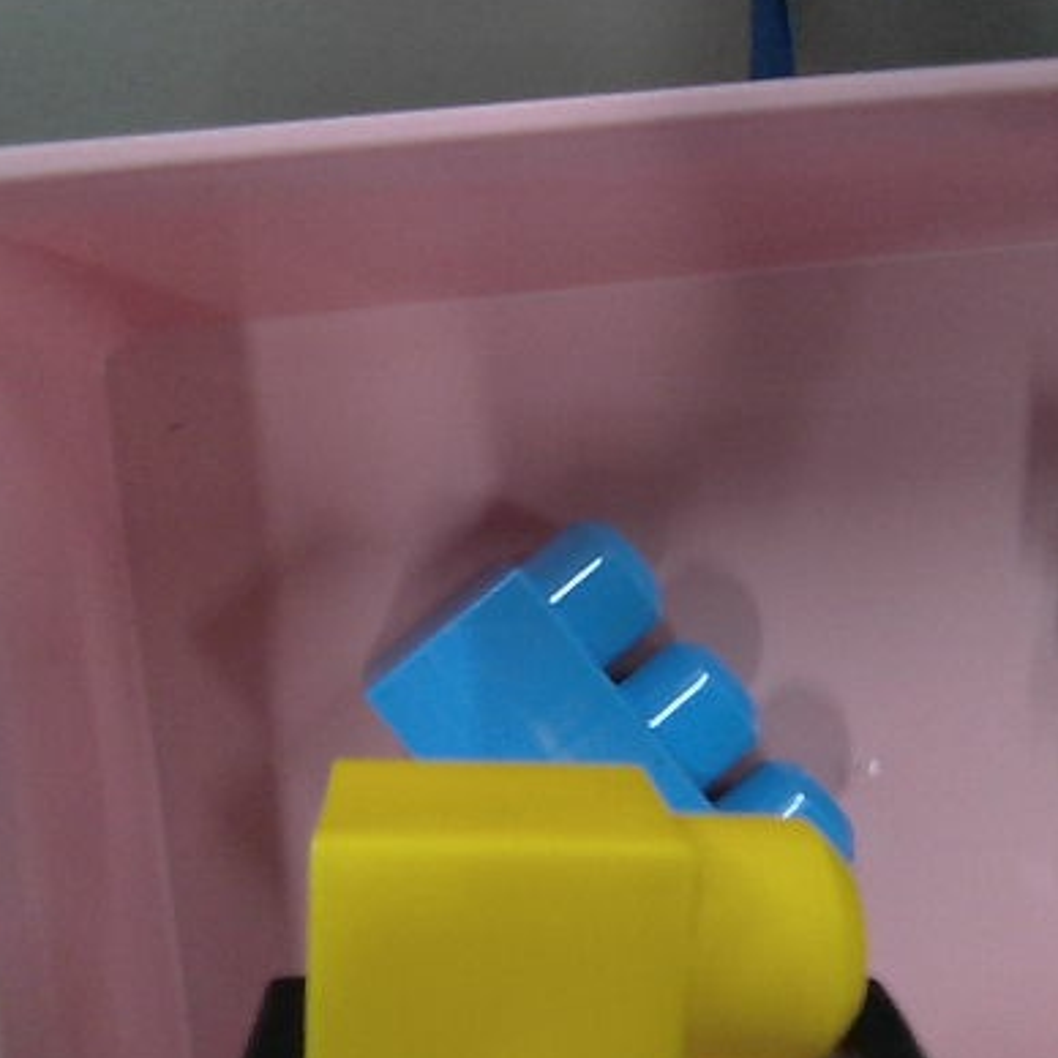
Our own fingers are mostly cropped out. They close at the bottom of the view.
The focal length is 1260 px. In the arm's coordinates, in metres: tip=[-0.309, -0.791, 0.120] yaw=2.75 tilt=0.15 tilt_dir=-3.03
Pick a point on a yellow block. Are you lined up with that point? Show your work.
Yellow block: pixel (530, 933)
Spot straight below the gripper: (585, 1031)
Gap right in the picture ≈ -0.013 m
Gap up in the picture ≈ 0.025 m
Picture right, in the arm's axes = (cos(yaw), sin(yaw)) = (cos(2.75), sin(2.75)) = (-0.924, 0.382)
Picture up, in the arm's axes = (-sin(yaw), cos(yaw)) = (-0.382, -0.924)
Move = gap right × picture right + gap up × picture up = -0.013 × (-0.924, 0.382) + 0.025 × (-0.382, -0.924) = (0.002, -0.028) m
New position = tip + move = (-0.309, -0.791) + (0.002, -0.028) = (-0.307, -0.819) m
Length of the move = √(0.002² + (-0.028)²) = 0.028 m
Lined up (within 0.02 m)? 0.028 ≥ 0.02, so no
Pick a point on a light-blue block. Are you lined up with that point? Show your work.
Light-blue block: pixel (508, 680)
Spot straight below the gripper: (585, 1031)
Gap right in the picture ≈ 0.003 m
Gap up in the picture ≈ 0.035 m
Picture right, in the arm's axes = (cos(yaw), sin(yaw)) = (cos(2.75), sin(2.75)) = (-0.924, 0.382)
Picture up, in the arm's axes = (-sin(yaw), cos(yaw)) = (-0.382, -0.924)
Move = gap right × picture right + gap up × picture up = 0.003 × (-0.924, 0.382) + 0.035 × (-0.382, -0.924) = (-0.016, -0.031) m
New position = tip + move = (-0.309, -0.791) + (-0.016, -0.031) = (-0.325, -0.822) m
Length of the move = √((-0.016)² + (-0.031)²) = 0.035 m
Lined up (within 0.02 m)? 0.035 ≥ 0.02, so no
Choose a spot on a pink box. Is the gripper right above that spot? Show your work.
Pink box: pixel (865, 342)
Spot straight below the gripper: (585, 1031)
Gap right in the picture ≈ 0.089 m
Gap up in the picture ≈ 0.103 m
Picture right, in the arm's axes = (cos(yaw), sin(yaw)) = (cos(2.75), sin(2.75)) = (-0.924, 0.382)
Picture up, in the arm's axes = (-sin(yaw), cos(yaw)) = (-0.382, -0.924)
Move = gap right × picture right + gap up × picture up = 0.089 × (-0.924, 0.382) + 0.103 × (-0.382, -0.924) = (-0.122, -0.061) m
New position = tip + move = (-0.309, -0.791) + (-0.122, -0.061) = (-0.431, -0.852) m
Length of the move = √((-0.122)² + (-0.061)²) = 0.136 m
Lined up (within 0.02 m)? 0.136 ≥ 0.02, so no
